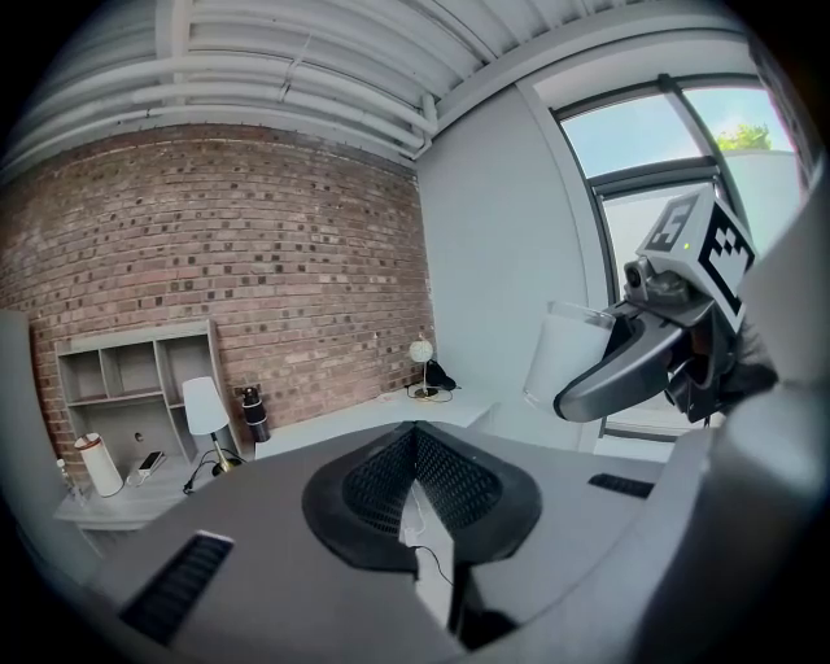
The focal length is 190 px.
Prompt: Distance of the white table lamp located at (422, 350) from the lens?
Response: ~1.031 meters.

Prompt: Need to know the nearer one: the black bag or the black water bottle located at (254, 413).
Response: The black water bottle.

